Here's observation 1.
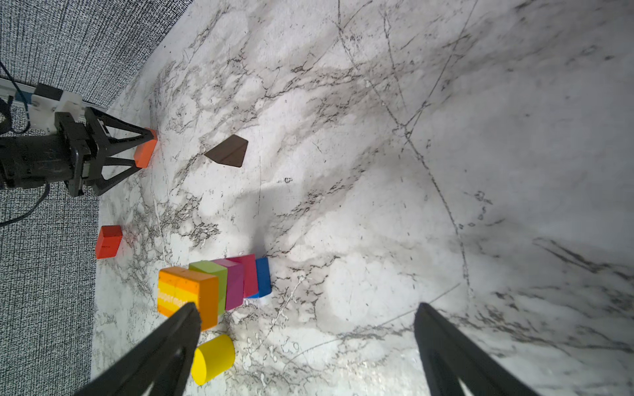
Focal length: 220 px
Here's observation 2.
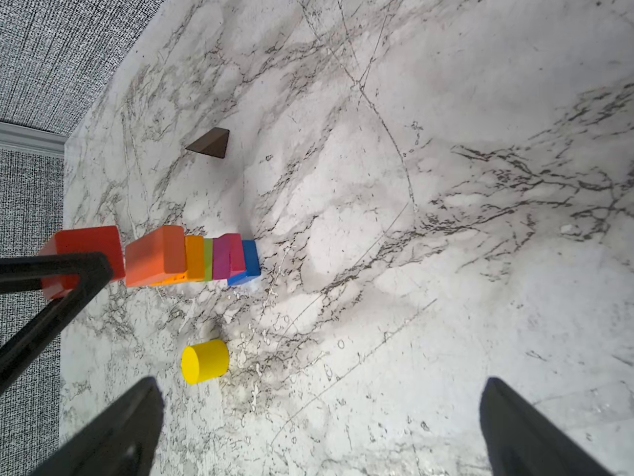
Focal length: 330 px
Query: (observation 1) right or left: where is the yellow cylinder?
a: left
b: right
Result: a: left
